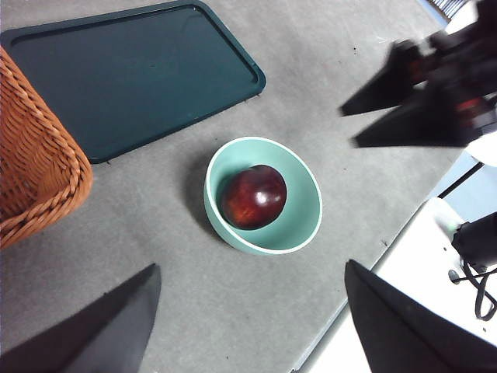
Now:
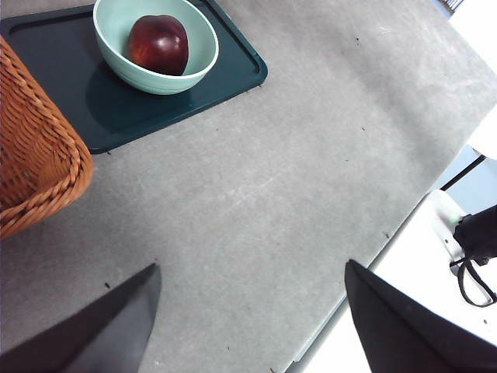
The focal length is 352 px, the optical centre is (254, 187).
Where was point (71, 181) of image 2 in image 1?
[71, 191]
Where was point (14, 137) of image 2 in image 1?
[14, 148]
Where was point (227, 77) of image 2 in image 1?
[225, 87]
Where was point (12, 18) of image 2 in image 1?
[13, 30]
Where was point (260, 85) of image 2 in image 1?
[258, 94]
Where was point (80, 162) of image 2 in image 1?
[80, 172]
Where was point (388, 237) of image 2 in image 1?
[387, 245]
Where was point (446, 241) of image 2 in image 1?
[445, 249]
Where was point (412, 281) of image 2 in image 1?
[411, 289]
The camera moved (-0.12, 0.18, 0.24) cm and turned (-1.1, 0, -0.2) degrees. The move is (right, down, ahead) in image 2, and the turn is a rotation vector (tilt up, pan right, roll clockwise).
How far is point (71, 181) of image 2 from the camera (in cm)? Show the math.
Match in image 1: (71, 191)
Lens distortion: small
Corrected for the turn = (71, 191) rotated by (1.1, 0, 0.2) degrees = (71, 184)
Disparity in y = 184 - 181 = 3 px, too small to triangulate
Depth by eye: about 24.6 cm
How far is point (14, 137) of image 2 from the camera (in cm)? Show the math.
Match in image 1: (14, 148)
Lens distortion: small
Corrected for the turn = (14, 148) rotated by (1.1, 0, 0.2) degrees = (14, 140)
Disparity in y = 140 - 137 = 3 px, too small to triangulate
Depth by eye: about 28.0 cm
